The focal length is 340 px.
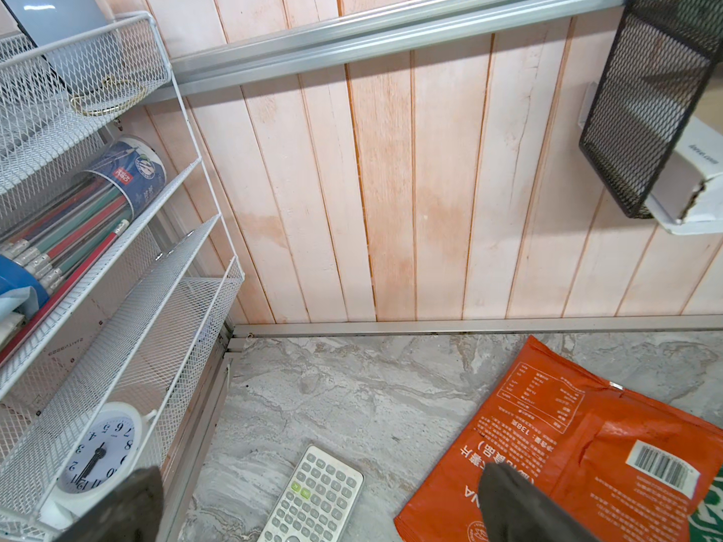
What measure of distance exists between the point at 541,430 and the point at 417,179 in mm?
300

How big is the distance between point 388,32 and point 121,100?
0.230 metres

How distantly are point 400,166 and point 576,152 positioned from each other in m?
0.185

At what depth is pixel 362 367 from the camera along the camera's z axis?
48.6cm

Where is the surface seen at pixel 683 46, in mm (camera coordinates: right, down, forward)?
(189, -124, 231)

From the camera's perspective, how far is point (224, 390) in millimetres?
485

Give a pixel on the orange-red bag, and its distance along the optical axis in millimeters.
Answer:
(578,457), 370 millimeters

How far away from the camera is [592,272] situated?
48.5cm

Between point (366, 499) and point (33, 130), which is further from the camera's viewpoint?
point (366, 499)

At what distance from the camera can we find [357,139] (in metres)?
0.398

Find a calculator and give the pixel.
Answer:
(306, 515)

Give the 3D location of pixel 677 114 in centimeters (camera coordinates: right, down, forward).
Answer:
(19.1, -8.9, 23.6)

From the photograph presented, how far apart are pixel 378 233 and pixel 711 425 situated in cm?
39.0

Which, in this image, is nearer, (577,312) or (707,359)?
(707,359)

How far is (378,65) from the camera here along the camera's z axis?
35.2 centimetres

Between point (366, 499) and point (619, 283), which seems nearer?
point (366, 499)

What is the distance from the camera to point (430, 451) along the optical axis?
1.316 feet

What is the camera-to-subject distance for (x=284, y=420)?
0.442 metres

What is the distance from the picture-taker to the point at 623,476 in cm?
35.1
